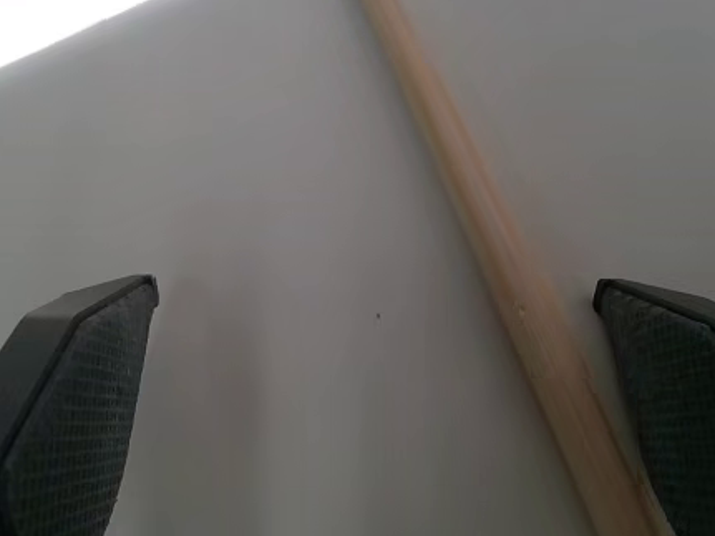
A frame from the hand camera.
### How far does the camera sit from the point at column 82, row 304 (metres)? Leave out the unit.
0.08

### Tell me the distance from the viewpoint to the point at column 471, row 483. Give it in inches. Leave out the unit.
4

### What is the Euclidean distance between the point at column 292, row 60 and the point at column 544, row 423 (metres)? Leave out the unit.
0.08

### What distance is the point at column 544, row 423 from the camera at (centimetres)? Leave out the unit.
10

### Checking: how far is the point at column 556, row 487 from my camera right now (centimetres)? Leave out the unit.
9

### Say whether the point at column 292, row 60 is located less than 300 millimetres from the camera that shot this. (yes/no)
Yes.

